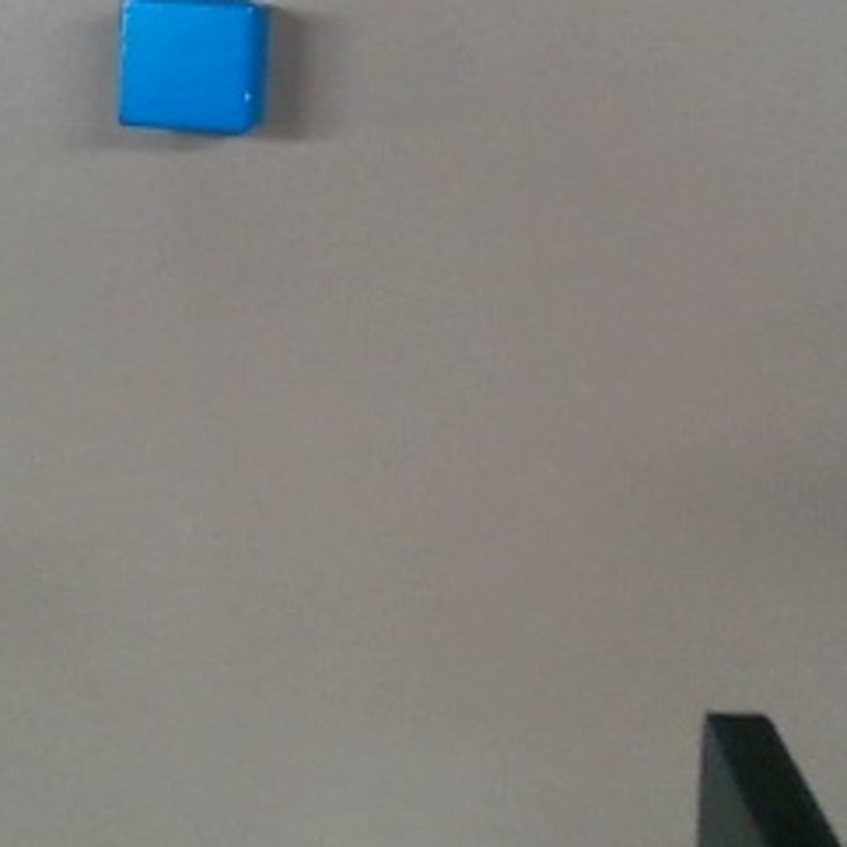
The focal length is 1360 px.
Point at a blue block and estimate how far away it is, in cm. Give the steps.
Pixel: (194, 54)
Edges: (120, 58), (263, 69)
Span in the image = sqrt((263 - 120)^2 + (69 - 58)^2) = 143 px
Physical span ≈ 5.3 cm
Distance = focal length * physical span / span in the image = 1360 * 5.3 / 143 = 50.4 cm
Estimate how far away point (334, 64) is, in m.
0.551
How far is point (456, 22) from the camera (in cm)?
54.6
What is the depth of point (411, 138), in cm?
55.4
